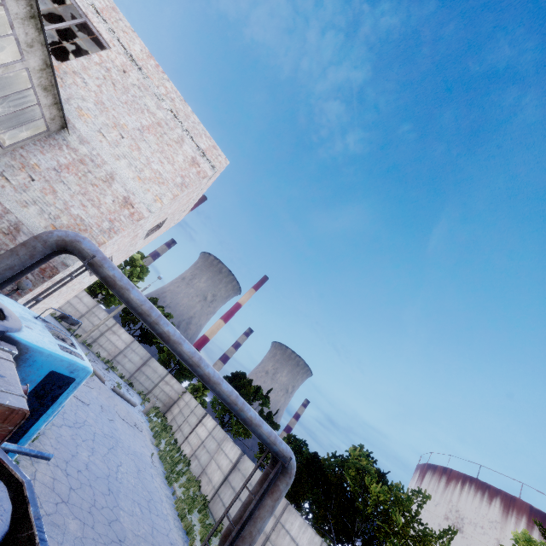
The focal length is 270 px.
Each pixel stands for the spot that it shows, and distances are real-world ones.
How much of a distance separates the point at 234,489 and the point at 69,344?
1657 centimetres

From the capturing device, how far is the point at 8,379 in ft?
11.4

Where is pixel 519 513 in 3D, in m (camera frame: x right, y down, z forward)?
(47.19, 46.05, 52.34)

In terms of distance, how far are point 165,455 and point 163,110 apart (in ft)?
68.5

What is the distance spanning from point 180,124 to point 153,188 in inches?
131

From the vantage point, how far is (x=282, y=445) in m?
10.7

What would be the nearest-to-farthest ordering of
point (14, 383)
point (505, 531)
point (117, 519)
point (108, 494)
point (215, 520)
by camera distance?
point (14, 383) < point (117, 519) < point (108, 494) < point (215, 520) < point (505, 531)

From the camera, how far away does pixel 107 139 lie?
10.6 meters

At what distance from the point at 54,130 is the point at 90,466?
12655 mm

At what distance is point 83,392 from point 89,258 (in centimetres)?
1366

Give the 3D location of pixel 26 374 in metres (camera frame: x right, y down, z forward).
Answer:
(-4.81, 1.97, 5.32)

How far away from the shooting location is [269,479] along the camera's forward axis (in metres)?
10.4

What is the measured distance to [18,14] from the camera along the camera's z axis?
5816mm

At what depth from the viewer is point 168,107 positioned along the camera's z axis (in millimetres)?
11945

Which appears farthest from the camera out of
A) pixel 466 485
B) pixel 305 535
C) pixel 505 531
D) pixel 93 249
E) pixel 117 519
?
pixel 466 485

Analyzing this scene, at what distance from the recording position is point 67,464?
958 centimetres

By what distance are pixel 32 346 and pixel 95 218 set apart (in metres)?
6.25

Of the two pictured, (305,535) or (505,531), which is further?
(505,531)

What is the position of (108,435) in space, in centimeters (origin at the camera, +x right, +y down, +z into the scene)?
(-880, 871, 1463)

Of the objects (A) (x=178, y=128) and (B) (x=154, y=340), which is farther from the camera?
(B) (x=154, y=340)

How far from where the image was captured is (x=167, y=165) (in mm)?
11672

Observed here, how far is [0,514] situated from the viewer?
7.32 feet

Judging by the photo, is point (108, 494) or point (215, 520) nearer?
point (108, 494)
